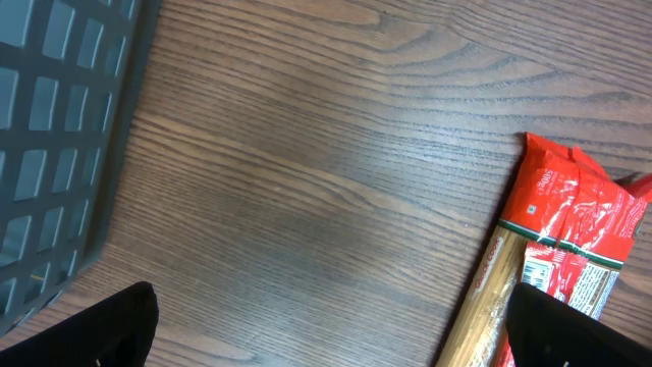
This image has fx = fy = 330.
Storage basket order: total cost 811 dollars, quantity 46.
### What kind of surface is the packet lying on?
It is lying on a brown surface with a visible wood grain.

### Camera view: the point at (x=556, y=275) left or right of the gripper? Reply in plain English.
With the gripper as reference, the point at (x=556, y=275) sits to the right.

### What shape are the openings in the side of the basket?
They are roughly rectangular.

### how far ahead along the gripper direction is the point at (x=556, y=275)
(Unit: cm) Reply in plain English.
The forward distance from the fingertips along the gripper's axis to the point at (x=556, y=275) is 9.1 centimetres.

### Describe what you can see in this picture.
A brown wood-grain surface fills most of the view. On the right is a shiny packet with red and clear parts and a printed barcode, and on the left is part of a grey basket with a grid of openings. Two black gripper fingers reach in from the bottom corners.

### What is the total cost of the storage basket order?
The total cost is 811 dollars.

